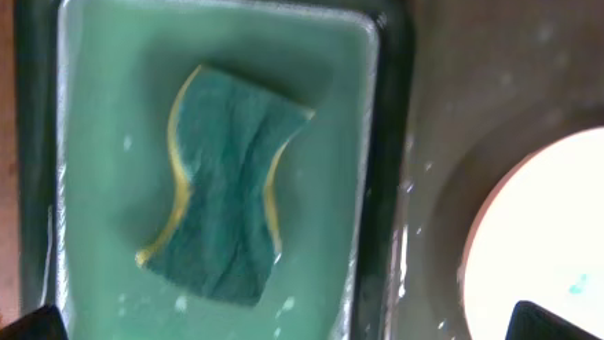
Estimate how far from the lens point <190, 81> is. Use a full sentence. The z-distance from the camera to point <190, 81> is 24.4 cm.
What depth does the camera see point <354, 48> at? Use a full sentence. From the lens, point <354, 48> is about 25.7 cm away.
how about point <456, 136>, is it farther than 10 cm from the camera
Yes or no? Yes
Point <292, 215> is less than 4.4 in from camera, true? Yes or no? No
